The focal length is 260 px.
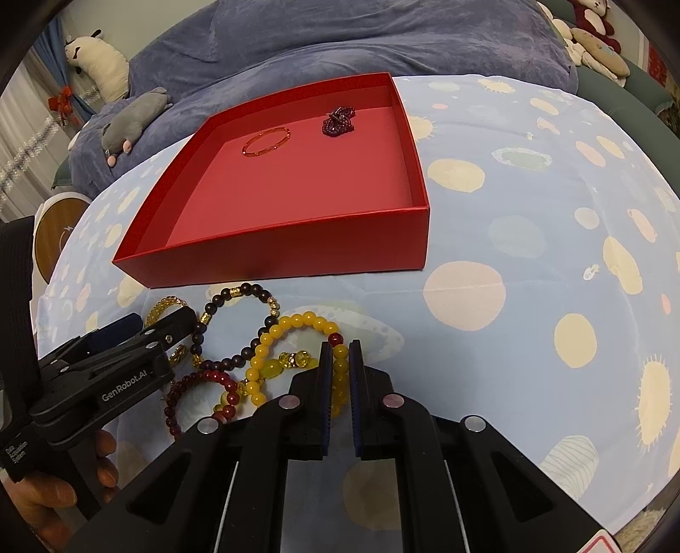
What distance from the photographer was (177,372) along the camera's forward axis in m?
0.156

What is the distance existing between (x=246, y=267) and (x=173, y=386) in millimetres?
102

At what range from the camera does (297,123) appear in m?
0.284

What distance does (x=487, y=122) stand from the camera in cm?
21.8

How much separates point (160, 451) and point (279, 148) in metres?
0.309

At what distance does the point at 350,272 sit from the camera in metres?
0.160

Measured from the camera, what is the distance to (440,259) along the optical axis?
0.503ft

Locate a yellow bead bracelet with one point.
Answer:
(297, 340)

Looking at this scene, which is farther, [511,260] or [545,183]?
[545,183]

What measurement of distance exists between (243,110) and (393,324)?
0.321 m

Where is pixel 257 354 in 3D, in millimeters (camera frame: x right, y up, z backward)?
(-48, -38, -141)

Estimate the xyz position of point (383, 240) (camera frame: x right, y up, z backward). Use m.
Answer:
(0.021, 0.023, -0.130)

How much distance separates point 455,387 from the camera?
11.7 centimetres

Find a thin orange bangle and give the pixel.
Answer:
(266, 141)

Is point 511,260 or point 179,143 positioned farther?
point 179,143

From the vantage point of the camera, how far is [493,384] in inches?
4.44

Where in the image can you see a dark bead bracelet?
(238, 323)

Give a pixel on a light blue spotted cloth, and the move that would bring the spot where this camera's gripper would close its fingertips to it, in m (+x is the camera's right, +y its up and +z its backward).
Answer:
[531, 233], offset (0.131, 0.073, -0.017)

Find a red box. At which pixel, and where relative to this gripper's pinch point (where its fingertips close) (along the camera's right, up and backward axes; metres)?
[276, 255], offset (-0.038, 0.054, -0.016)

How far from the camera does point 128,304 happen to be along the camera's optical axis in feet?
0.664

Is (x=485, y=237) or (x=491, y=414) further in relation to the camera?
(x=485, y=237)

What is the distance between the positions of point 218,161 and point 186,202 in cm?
7.5

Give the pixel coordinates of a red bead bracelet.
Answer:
[200, 396]
